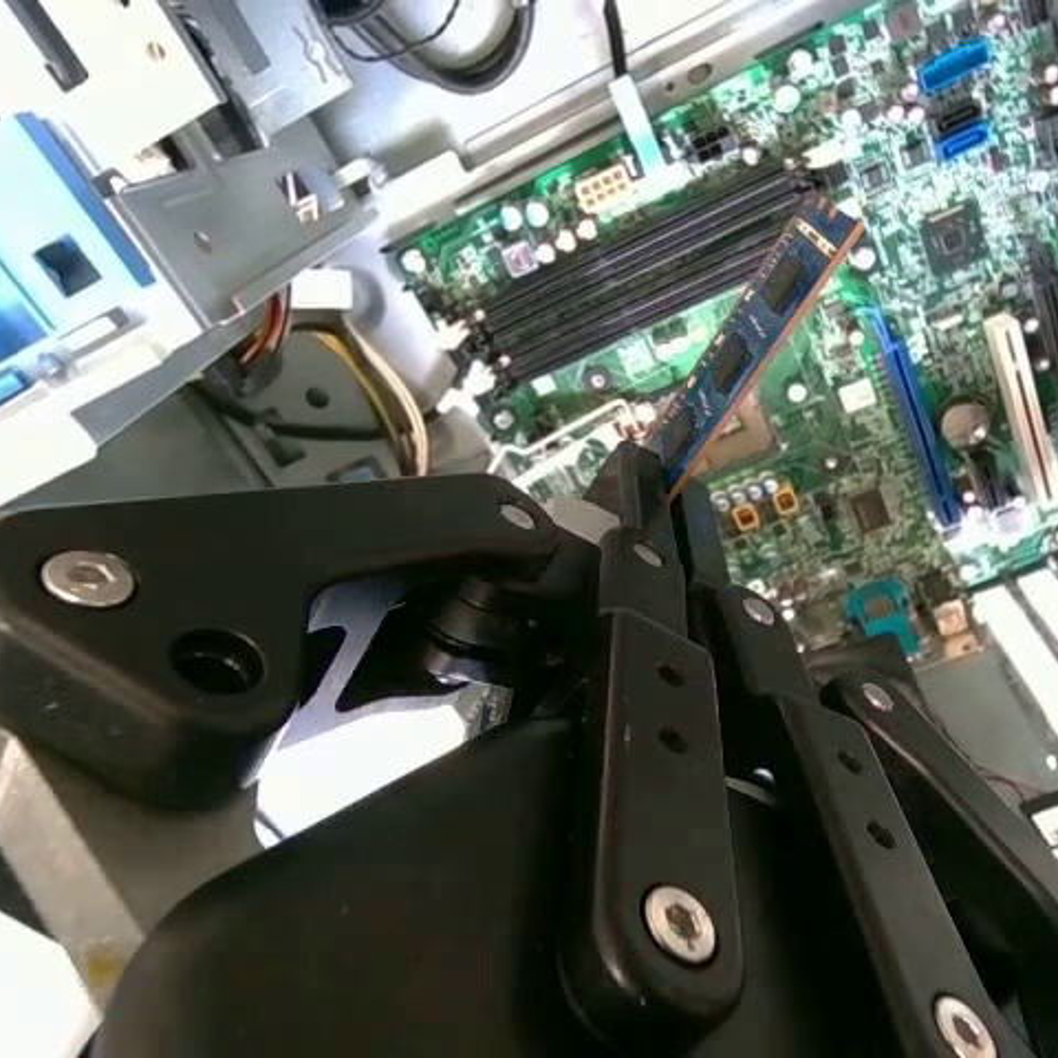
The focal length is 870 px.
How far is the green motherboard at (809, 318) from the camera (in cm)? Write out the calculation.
Real size ≈ 25.1 cm
Opposite edges: (695, 100), (973, 631)
Size in the image = √((973 - 695)² + (631 - 100)²) = 599 px
Depth = focal length × real size / size in the image = 870 × 25.1 / 599 = 36.5 cm
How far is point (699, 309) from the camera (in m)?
0.34
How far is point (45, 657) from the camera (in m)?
0.06
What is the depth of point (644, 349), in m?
0.35
